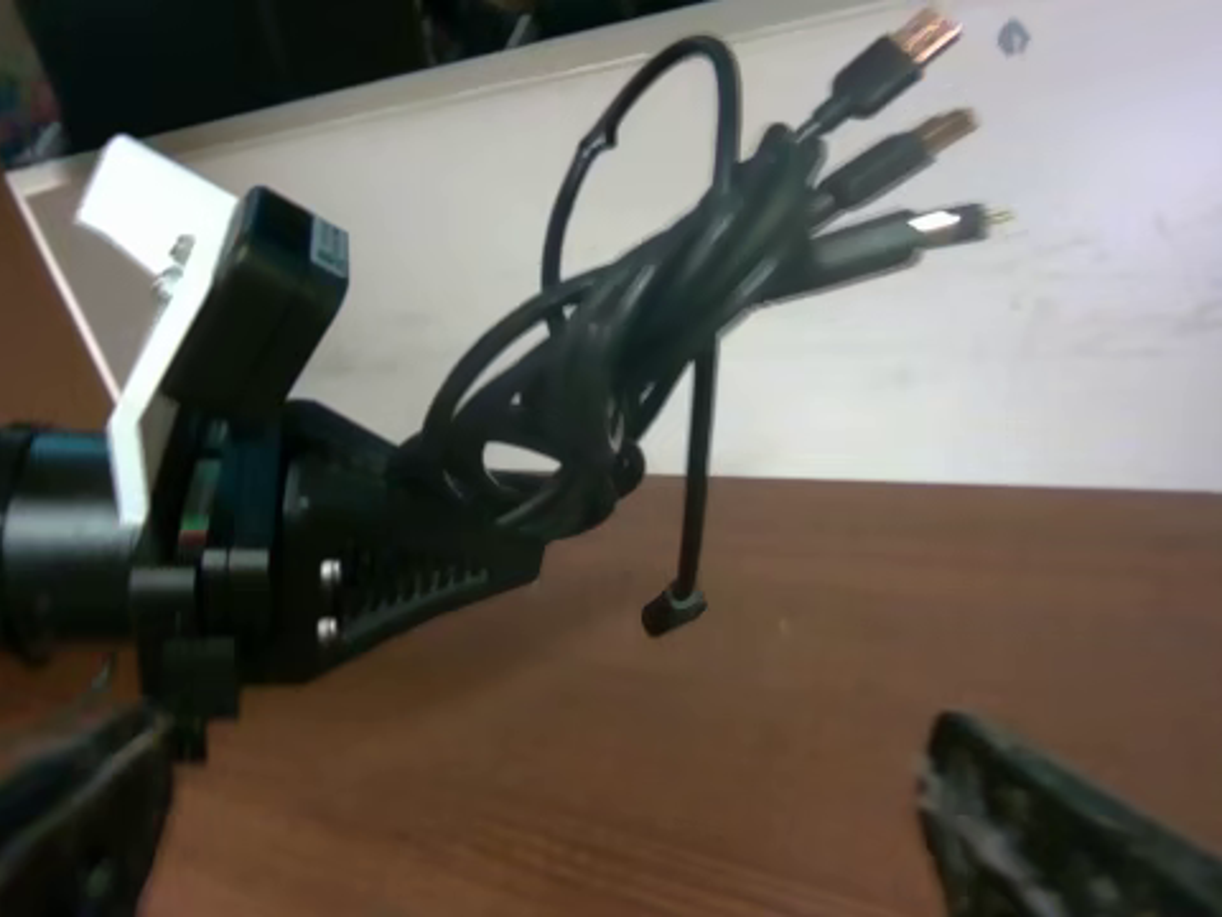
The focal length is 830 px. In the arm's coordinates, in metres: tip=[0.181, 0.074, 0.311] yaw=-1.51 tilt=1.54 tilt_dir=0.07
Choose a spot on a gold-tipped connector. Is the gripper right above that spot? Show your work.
Gold-tipped connector: at (925, 47)
Going straight down, the gripper lands: below the picture
Error right in the picture ≈ 0.111 m
Error up in the picture ≈ 0.174 m
Picture right, in the arm's axes = (cos(yaw), sin(yaw)) = (cos(-1.51), sin(-1.51)) = (0.061, -0.998)
Picture up, in the arm's axes = (-sin(yaw), cos(yaw)) = (0.998, 0.061)
Move = error right * picture right + error up * picture up = 0.111 * (0.061, -0.998) + 0.174 * (0.998, 0.061) = (0.180, -0.100) m
Goal = tip + move = (0.181, 0.074) + (0.180, -0.100) = (0.361, -0.026) m
Length of the move = sqrt(0.180^2 + (-0.100)^2) = 0.206 m
Lined up (within 0.02 m)? 0.206 >= 0.02, so no
